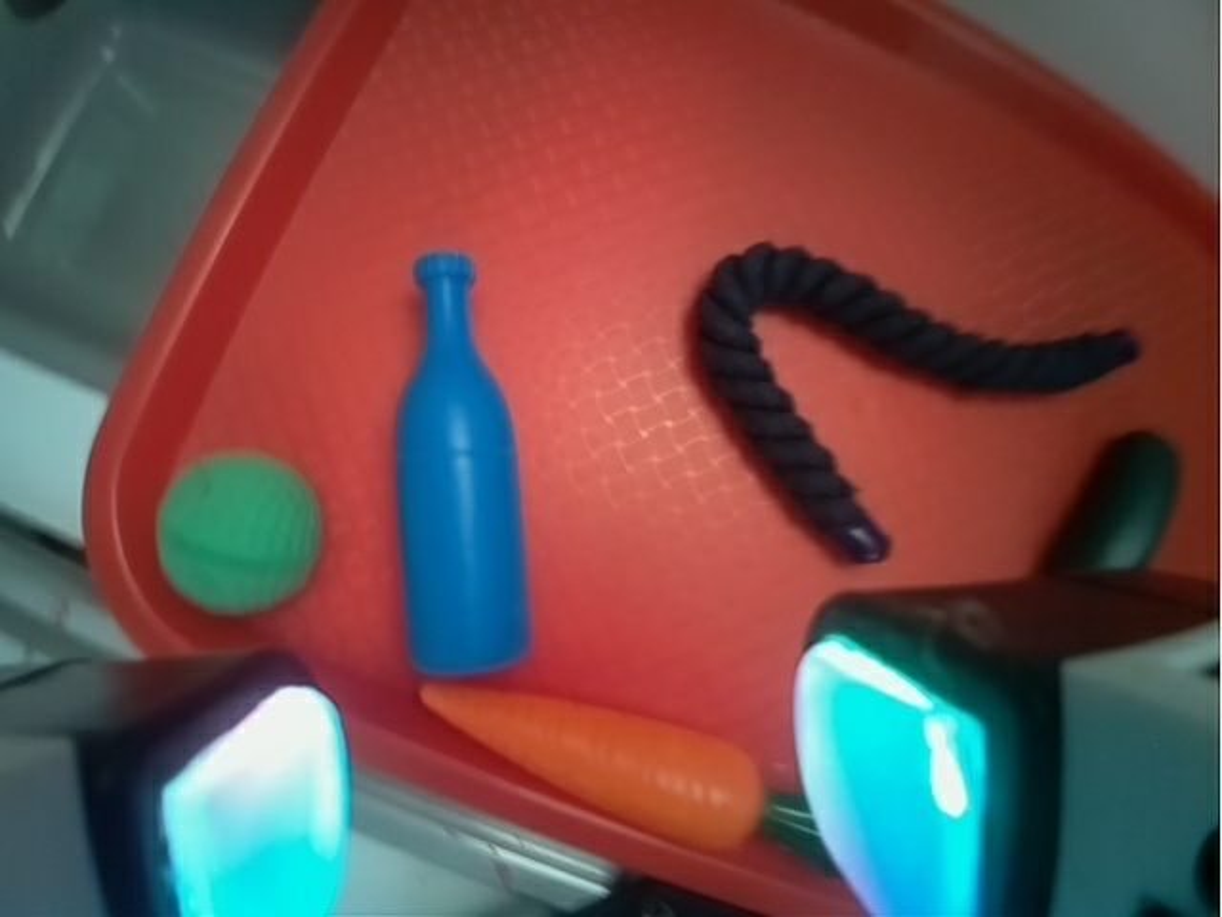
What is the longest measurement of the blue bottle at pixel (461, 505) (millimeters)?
108 millimeters
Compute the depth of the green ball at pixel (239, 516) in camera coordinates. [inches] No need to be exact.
6 inches
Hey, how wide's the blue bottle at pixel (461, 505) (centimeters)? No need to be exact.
3 centimeters
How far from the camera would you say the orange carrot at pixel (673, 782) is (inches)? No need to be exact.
6 inches
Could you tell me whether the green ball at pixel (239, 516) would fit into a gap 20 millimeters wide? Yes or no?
No
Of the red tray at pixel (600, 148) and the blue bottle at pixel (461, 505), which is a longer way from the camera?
The red tray
